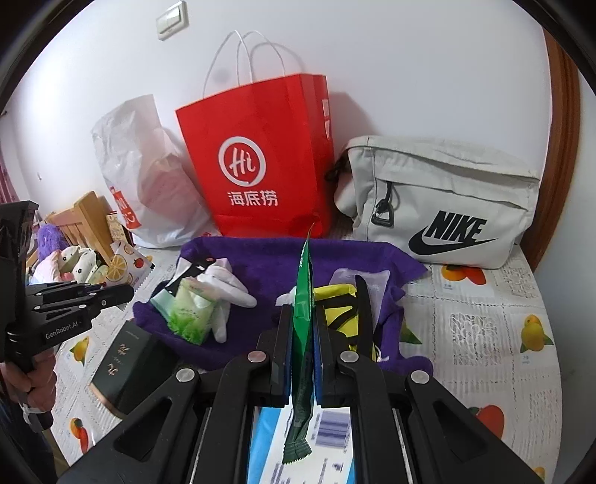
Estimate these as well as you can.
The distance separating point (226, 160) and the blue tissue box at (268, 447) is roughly 15 inches.
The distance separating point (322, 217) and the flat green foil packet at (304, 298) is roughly 11 inches.
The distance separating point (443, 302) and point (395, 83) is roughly 14 inches.
